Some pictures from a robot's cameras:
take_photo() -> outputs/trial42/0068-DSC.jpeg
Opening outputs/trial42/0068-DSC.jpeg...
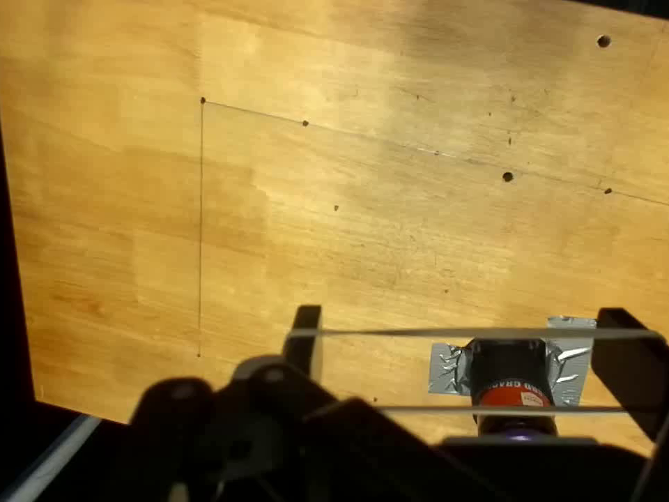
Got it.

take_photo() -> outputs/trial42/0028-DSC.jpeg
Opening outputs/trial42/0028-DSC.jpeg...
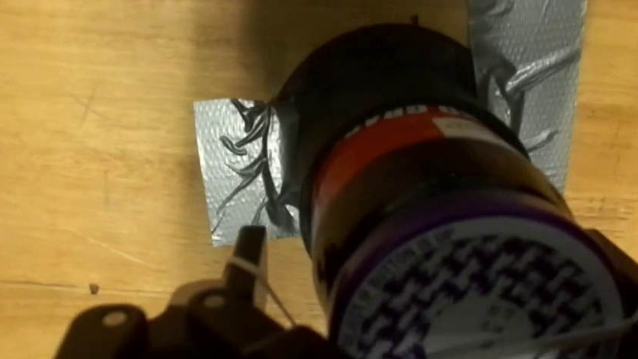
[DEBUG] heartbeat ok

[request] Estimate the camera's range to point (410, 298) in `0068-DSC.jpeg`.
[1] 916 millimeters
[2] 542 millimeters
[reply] [2]
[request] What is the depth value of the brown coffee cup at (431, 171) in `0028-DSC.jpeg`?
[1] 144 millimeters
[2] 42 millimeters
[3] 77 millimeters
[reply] [1]
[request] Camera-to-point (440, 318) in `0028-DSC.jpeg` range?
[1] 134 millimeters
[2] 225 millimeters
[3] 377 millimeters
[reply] [1]
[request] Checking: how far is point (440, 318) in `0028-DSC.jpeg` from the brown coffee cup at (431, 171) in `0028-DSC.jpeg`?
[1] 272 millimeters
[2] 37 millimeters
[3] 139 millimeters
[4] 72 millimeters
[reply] [2]
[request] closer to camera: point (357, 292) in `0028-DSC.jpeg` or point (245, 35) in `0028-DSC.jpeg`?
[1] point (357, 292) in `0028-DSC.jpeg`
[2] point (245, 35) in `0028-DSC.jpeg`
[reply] [1]
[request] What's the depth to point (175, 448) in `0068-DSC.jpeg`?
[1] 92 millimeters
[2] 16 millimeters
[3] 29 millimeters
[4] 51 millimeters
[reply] [1]
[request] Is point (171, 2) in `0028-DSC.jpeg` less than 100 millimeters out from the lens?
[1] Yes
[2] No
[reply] [2]
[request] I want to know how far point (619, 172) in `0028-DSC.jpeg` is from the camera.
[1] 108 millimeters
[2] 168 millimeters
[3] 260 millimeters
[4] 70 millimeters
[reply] [3]
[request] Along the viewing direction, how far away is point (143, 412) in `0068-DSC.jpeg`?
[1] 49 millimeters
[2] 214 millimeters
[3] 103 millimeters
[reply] [3]
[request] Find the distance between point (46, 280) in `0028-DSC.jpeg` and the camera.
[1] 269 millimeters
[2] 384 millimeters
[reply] [1]
